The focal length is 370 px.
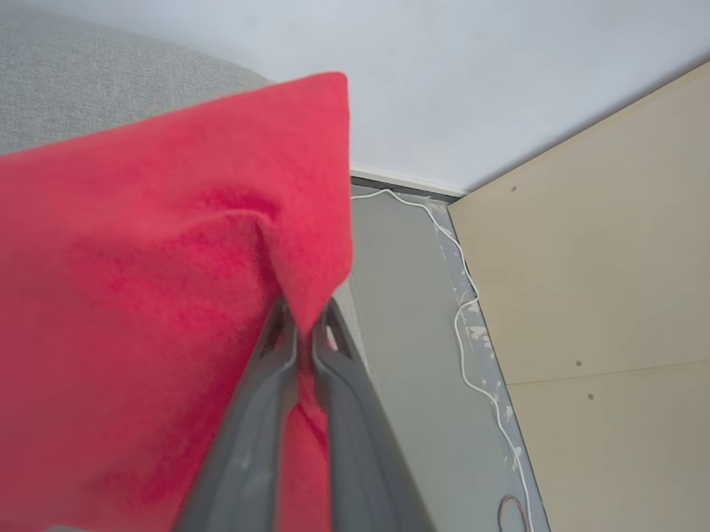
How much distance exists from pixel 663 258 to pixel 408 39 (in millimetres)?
647

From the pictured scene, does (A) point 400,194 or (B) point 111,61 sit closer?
(B) point 111,61

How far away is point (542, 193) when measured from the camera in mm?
955

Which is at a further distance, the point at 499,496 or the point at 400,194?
the point at 400,194

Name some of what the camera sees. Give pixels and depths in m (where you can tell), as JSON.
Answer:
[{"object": "white cable", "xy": [455, 326]}, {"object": "tan panel", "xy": [643, 259], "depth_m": 0.785}, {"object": "garment", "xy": [89, 309]}, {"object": "grey floor", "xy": [413, 332], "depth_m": 0.870}]

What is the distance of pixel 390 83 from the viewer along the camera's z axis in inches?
25.45

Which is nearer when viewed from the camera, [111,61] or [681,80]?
[111,61]

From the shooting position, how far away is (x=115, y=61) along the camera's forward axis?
29.6cm

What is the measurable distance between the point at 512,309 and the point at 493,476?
0.402 metres

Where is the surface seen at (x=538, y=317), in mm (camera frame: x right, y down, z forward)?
(447, 127, 943)

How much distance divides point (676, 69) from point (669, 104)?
6.6 cm

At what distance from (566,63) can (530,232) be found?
407 mm

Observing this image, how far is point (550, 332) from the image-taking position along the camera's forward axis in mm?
917

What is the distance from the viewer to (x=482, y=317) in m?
1.048

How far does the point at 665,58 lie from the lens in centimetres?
70.5

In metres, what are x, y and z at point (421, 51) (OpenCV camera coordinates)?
(0.107, -0.345, 0.593)

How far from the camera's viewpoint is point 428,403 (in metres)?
0.817

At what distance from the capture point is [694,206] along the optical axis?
0.726m
